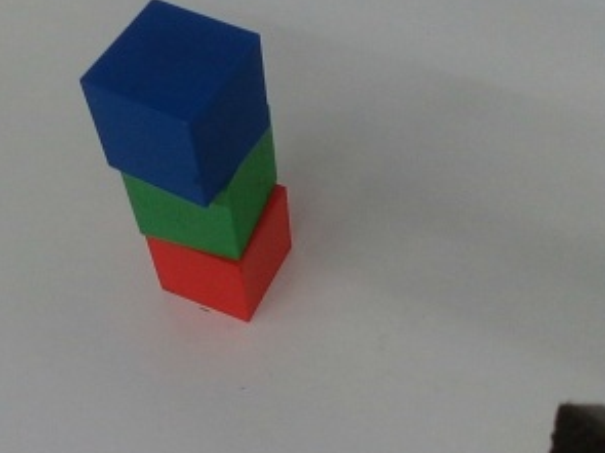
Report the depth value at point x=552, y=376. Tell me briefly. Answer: The z-distance from the camera to point x=552, y=376 is 42.1 centimeters.
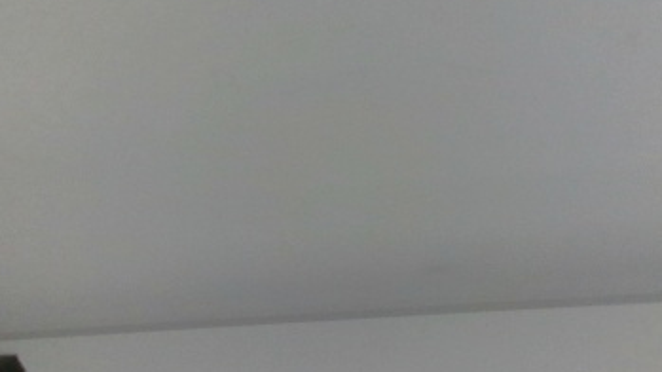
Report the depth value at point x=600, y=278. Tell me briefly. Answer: The z-distance from the camera to point x=600, y=278 is 64.6 centimeters.
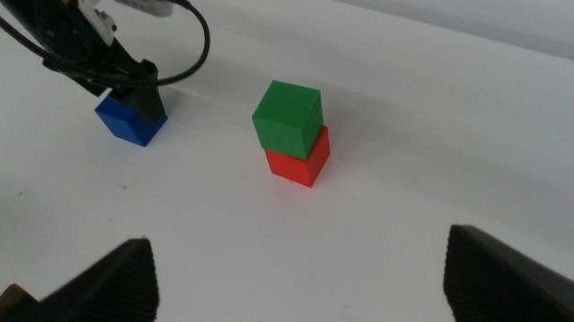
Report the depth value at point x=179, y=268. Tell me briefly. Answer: The z-distance from the camera to point x=179, y=268 is 40.5 centimeters.
